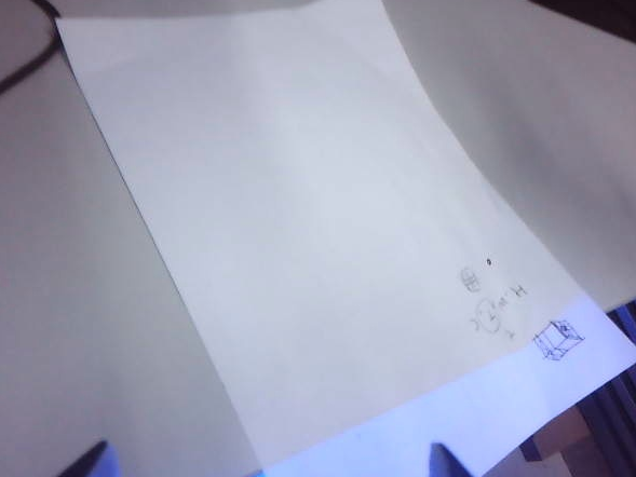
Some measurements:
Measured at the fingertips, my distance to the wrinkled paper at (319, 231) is 17 cm.
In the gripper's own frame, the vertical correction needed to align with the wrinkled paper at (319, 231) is 3 cm down.
